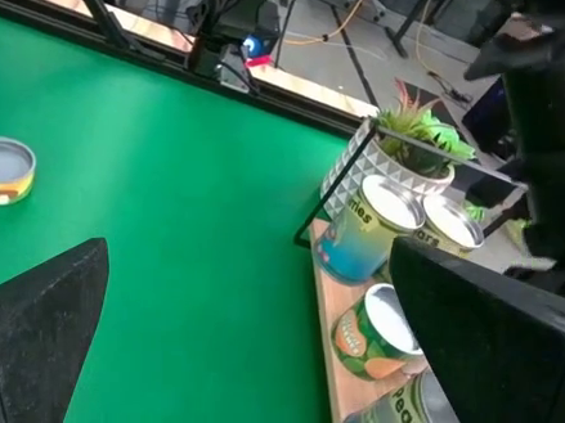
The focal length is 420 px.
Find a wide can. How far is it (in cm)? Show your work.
Pixel: (375, 345)
Edges: (356, 303), (388, 374)
Apparent span = √((388 − 356)² + (374 − 303)²) = 78 px
Physical span ≈ 6.4 cm
Distance = focal length × physical span ÷ apparent span = 420 × 6.4 ÷ 78 = 34.5 cm
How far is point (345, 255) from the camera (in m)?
0.424
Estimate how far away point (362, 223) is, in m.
0.398
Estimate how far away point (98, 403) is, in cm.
32.1
